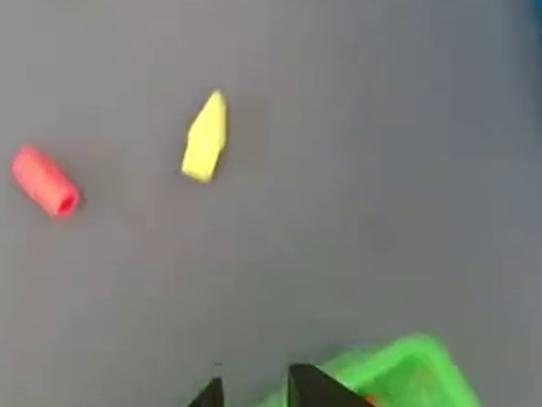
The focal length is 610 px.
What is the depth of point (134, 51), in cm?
19.8
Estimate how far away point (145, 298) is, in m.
0.210
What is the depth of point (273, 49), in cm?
19.5
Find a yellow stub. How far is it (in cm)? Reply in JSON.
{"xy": [207, 130], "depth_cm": 19.1}
